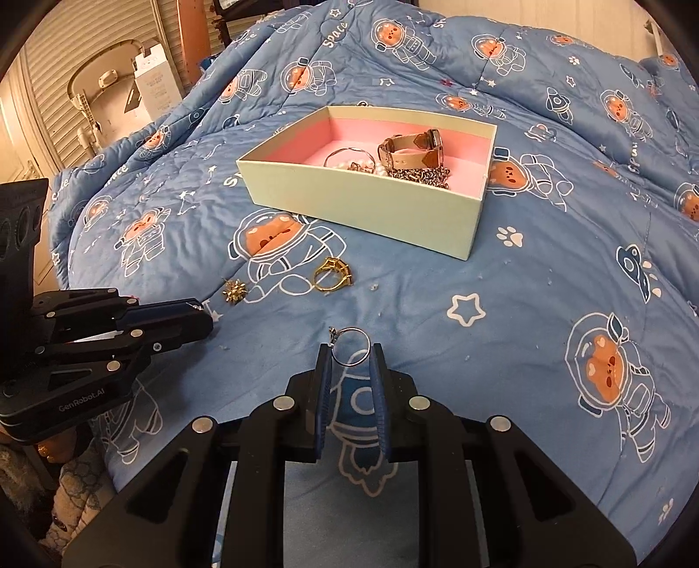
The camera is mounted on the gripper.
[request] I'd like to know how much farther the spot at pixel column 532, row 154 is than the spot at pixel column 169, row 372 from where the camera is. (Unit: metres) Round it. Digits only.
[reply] 0.08
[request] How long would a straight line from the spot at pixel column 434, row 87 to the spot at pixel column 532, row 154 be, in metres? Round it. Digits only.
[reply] 0.27
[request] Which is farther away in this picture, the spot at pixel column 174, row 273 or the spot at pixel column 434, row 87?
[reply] spot at pixel column 434, row 87
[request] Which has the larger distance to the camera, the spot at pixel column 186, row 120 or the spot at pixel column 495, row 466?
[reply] spot at pixel column 186, row 120
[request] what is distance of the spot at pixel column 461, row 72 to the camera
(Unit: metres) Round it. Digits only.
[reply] 0.34
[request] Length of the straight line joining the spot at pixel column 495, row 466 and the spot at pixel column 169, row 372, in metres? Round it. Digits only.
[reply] 0.17
